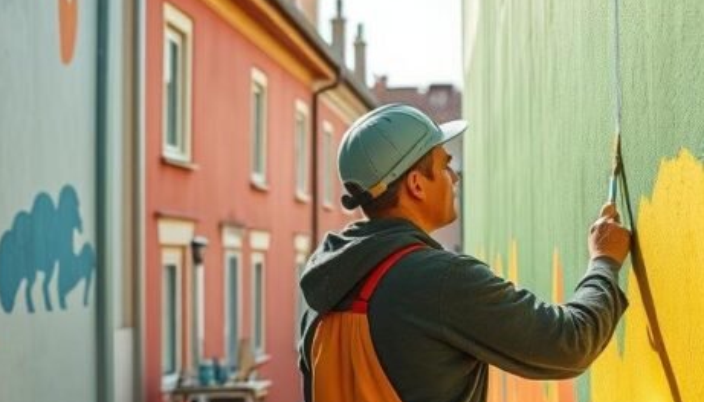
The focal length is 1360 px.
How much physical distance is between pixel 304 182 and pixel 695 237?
20190mm

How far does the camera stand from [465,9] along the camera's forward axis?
13.8 meters

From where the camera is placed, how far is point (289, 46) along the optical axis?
61.9 ft

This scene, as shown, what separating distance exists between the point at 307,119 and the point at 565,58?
59.8 ft

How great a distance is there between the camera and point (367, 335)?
306cm

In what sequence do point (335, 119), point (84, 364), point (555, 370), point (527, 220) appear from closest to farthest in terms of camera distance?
1. point (555, 370)
2. point (527, 220)
3. point (84, 364)
4. point (335, 119)

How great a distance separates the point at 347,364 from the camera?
3096 millimetres

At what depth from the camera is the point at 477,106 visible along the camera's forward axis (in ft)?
37.4

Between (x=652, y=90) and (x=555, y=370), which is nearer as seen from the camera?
(x=652, y=90)

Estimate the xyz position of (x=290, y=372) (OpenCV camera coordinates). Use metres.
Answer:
(-0.91, 2.55, 20.34)

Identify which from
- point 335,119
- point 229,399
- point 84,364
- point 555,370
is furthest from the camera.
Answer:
point 335,119

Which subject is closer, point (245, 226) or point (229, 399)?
point (229, 399)

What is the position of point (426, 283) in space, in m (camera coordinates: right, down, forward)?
(0.16, 0.18, 2.96)

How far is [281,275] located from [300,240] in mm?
1784

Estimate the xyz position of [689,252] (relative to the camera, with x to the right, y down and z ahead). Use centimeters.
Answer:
(50, 8, 197)

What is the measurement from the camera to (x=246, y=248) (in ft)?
55.3

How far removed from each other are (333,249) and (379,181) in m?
0.20

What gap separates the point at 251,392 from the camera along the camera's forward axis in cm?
1109

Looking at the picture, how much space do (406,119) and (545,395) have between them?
6.32ft

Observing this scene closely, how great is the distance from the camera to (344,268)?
3098 millimetres

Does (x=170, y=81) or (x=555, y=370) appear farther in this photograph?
(x=170, y=81)

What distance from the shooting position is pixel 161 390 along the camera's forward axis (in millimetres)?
11744

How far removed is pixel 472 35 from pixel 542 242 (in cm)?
729
